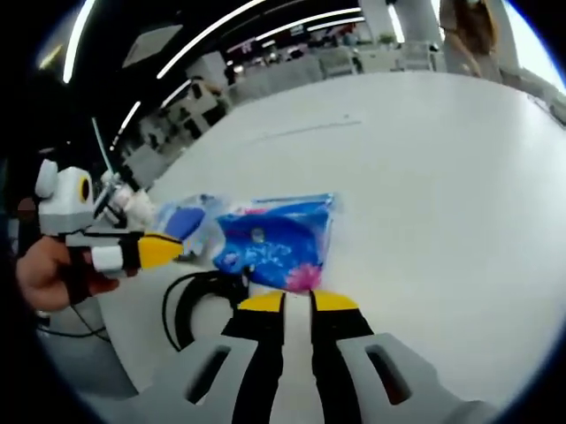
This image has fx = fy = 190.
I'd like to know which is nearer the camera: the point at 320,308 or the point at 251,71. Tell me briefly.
The nearer one is the point at 320,308.
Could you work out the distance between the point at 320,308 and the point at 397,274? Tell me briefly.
I get 87 millimeters.
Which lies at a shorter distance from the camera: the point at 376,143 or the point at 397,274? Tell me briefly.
The point at 397,274, I think.
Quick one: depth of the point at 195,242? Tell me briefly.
Close to 240 millimeters.
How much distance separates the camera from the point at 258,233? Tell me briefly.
It's 193 millimeters away.
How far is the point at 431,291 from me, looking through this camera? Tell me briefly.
103 millimeters, roughly.
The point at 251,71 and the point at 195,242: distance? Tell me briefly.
Estimated: 3685 millimeters.
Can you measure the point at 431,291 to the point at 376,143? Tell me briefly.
My estimate is 223 millimeters.
